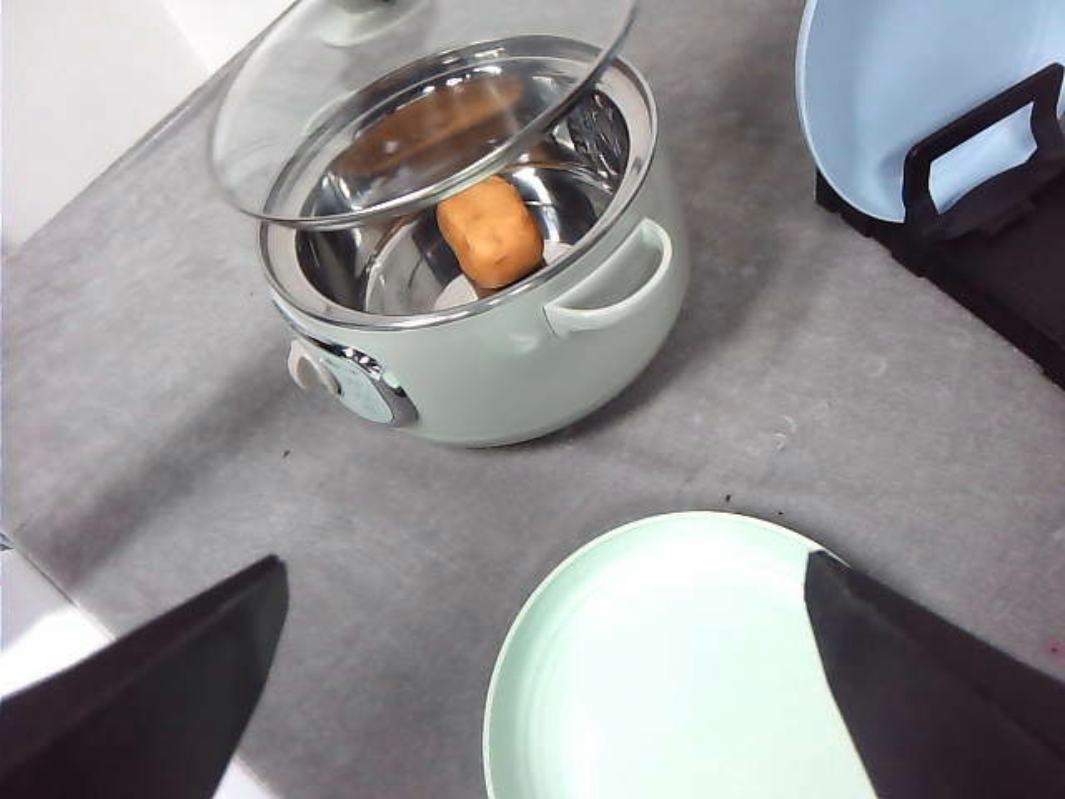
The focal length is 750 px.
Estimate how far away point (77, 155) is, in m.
1.327
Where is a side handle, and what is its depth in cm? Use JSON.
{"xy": [611, 283], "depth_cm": 37.6}
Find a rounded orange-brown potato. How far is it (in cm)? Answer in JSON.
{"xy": [491, 230], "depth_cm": 44.3}
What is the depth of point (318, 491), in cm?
49.1
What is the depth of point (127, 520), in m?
0.524
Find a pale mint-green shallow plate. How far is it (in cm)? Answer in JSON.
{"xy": [666, 683], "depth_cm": 36.2}
